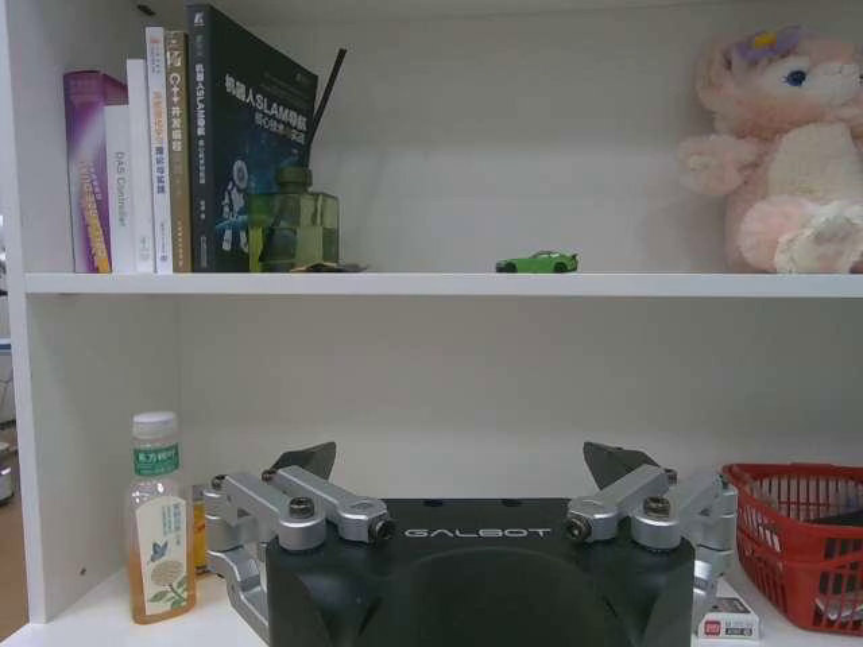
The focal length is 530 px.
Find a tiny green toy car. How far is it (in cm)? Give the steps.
Location: (534, 262)
Edge pixels: (498, 262), (579, 262)
Apparent size = 579 - 498 = 81 px
Physical size ≈ 8.0 cm
Distance = focal length × physical size / apparent size = 530 × 8.0 / 81 = 52.3 cm
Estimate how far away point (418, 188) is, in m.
0.68
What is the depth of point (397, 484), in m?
0.72
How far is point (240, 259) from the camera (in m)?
0.57
